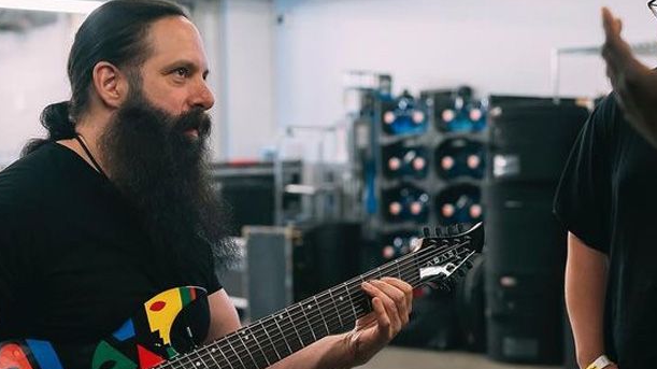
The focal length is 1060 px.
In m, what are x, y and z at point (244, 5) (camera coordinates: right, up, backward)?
(-1.11, 2.39, -14.36)

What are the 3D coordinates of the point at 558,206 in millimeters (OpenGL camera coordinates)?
(481, -45, -2185)

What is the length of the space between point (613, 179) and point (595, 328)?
1.02 feet

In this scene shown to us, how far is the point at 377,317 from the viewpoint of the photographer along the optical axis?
237cm

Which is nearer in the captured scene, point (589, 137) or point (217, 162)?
point (589, 137)

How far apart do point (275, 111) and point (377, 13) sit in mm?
2466

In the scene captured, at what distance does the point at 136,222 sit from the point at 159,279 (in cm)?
14

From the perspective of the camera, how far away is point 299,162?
11.9m

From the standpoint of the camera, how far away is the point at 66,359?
2.18 m

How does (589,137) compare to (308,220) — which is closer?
(589,137)

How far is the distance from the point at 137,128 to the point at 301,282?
23.5ft

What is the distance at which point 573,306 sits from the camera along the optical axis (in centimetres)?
219

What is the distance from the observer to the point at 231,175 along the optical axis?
11.5 m

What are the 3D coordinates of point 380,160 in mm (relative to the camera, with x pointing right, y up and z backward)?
(505, 231, -10327)

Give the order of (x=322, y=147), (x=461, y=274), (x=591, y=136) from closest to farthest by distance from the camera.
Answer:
(x=591, y=136)
(x=461, y=274)
(x=322, y=147)

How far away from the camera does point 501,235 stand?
7.39m

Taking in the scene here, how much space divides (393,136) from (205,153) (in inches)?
308

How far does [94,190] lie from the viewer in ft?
7.59

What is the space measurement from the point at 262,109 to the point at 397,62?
2675 millimetres

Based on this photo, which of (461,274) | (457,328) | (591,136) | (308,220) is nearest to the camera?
(591,136)

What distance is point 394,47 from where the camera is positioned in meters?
12.5

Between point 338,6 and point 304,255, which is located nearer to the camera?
point 304,255

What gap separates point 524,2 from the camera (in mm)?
10855
